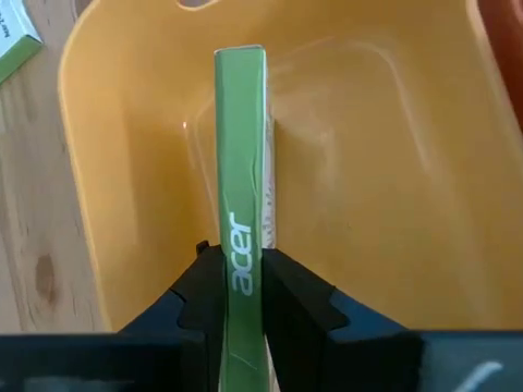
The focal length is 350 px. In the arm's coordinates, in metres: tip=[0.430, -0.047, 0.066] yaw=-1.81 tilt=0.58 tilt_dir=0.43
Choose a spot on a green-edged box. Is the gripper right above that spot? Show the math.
Green-edged box: pixel (240, 163)
Where the gripper would land: (245, 258)
Gap right in the picture ≈ 0.005 m
Gap up in the picture ≈ 0.026 m
Picture right, in the arm's axes = (cos(yaw), sin(yaw)) = (cos(-1.81), sin(-1.81)) = (-0.237, -0.972)
Picture up, in the arm's axes = (-sin(yaw), cos(yaw)) = (0.972, -0.237)
Move = gap right · picture right + gap up · picture up = 0.005 · (-0.237, -0.972) + 0.026 · (0.972, -0.237) = (0.024, -0.011) m
Goal = tip + move = (0.430, -0.047) + (0.024, -0.011) = (0.454, -0.058) m
Distance to move = √(0.024² + (-0.011)²) = 0.026 m
Lined up (within 0.02 m)? 0.026 ≥ 0.02, so no
